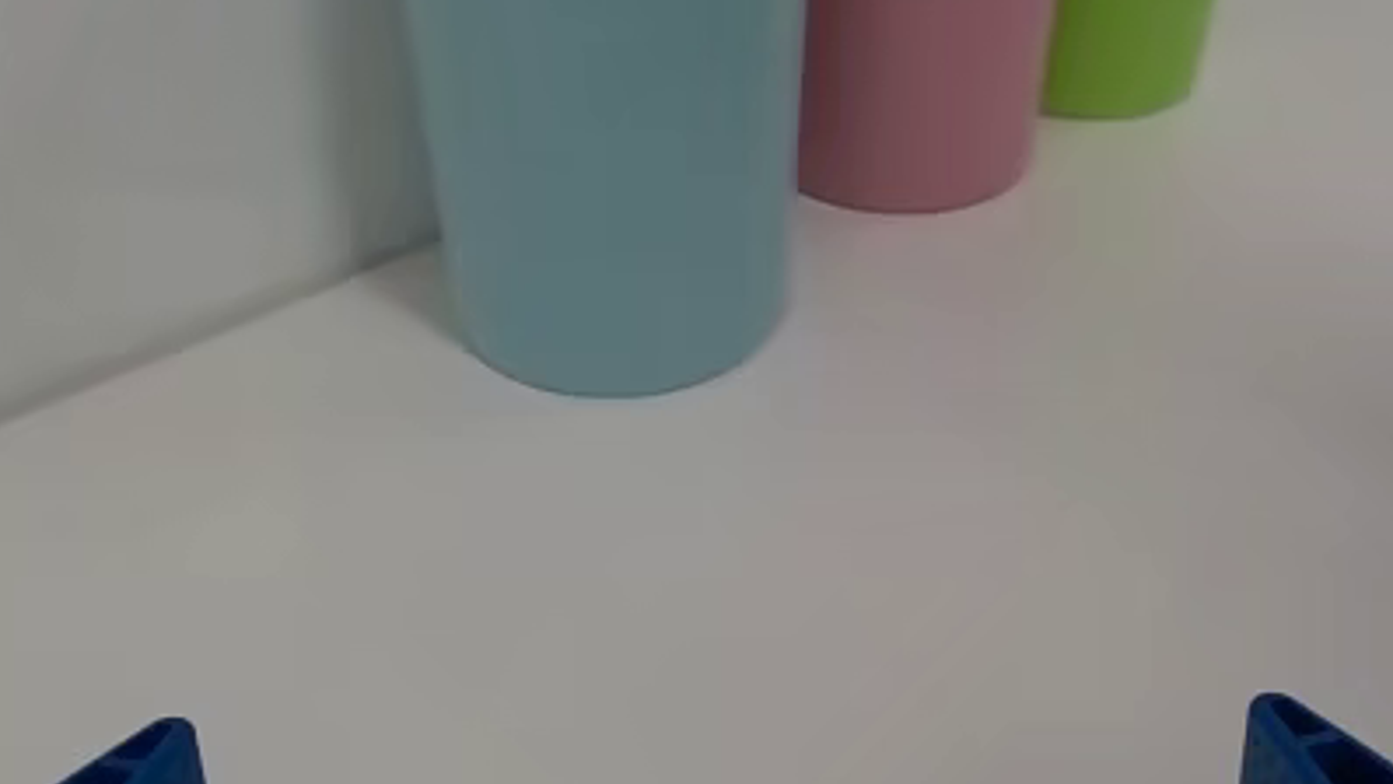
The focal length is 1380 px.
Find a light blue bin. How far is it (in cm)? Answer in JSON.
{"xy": [603, 8], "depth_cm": 46.7}
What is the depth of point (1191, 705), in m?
0.444
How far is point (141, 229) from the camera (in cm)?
56.5
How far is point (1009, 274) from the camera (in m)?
0.648
